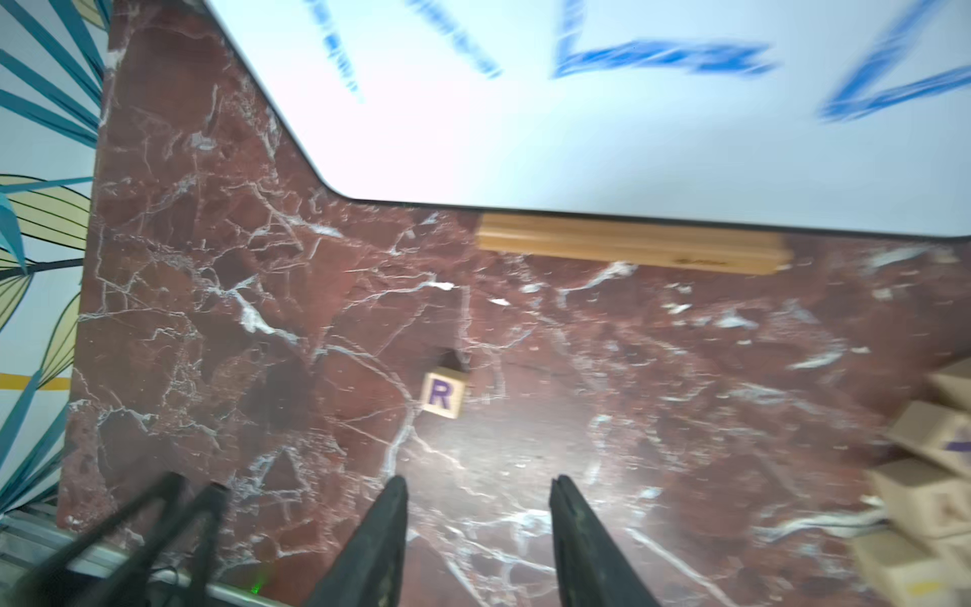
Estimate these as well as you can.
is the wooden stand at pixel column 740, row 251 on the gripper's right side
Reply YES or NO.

YES.

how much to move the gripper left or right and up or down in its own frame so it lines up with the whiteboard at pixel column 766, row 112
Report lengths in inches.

Go 5.2 in to the right and 3.5 in up.

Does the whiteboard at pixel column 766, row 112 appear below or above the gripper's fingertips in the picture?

In the picture, the whiteboard at pixel column 766, row 112 is above the gripper's fingertips.

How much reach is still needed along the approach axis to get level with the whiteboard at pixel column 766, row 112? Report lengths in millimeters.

Something like 114 mm.

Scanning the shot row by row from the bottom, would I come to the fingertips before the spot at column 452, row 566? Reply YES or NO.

NO.

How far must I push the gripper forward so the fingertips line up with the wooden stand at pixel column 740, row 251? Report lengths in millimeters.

Close to 137 mm.

